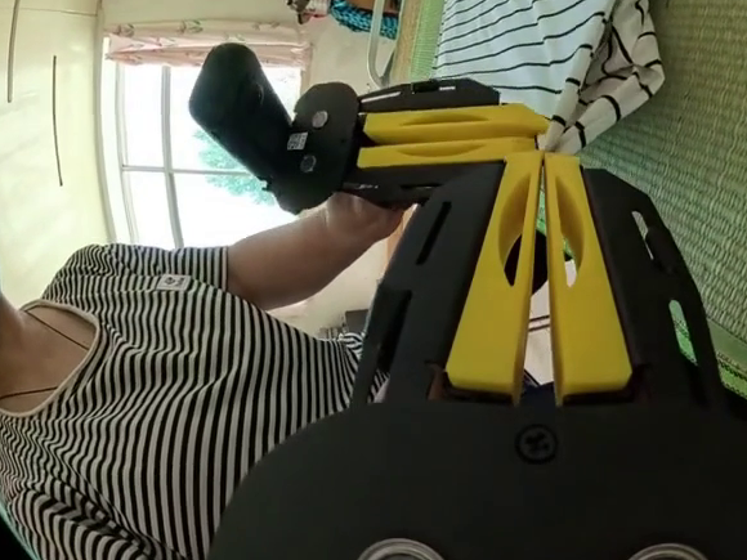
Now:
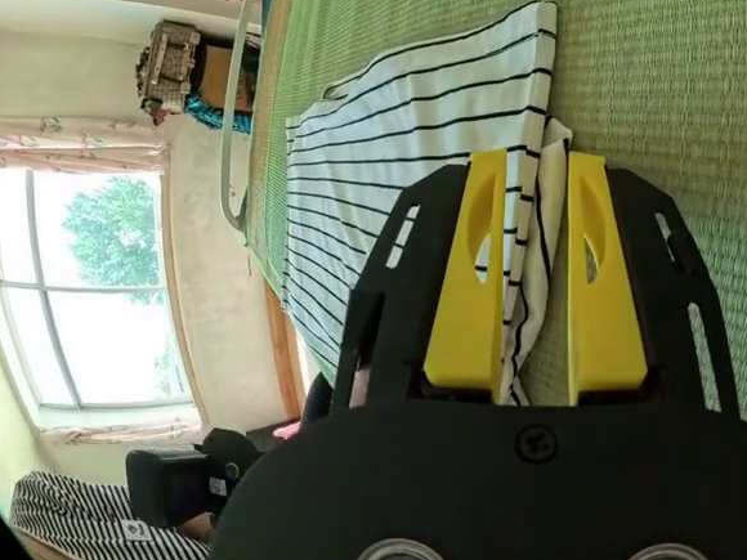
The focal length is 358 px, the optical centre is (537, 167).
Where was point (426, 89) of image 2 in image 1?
out of view
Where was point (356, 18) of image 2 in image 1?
out of view
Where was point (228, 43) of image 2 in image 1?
out of view
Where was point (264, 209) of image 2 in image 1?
[412, 53]
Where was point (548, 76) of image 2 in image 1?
out of view
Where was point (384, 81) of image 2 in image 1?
out of view
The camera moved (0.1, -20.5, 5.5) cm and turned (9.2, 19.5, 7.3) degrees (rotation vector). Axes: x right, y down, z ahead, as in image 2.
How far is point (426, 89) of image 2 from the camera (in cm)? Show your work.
Same point in image 1: out of view, so can't triangulate
Depth by eye ≈ 25.9 cm
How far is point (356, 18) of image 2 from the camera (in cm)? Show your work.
Same point in image 1: out of view, so can't triangulate
Depth by eye ≈ 39.3 cm
